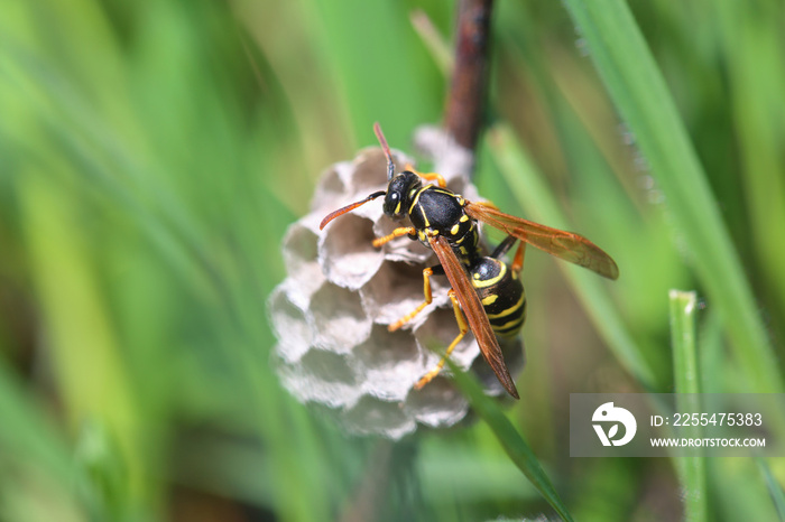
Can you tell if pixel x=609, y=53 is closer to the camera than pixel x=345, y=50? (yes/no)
Yes.
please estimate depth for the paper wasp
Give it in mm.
Around 82 mm.
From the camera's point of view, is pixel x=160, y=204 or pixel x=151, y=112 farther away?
Pixel x=151, y=112.
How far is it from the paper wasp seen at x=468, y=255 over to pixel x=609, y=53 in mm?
Around 21 mm.
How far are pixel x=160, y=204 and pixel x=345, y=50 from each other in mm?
Around 25 mm.
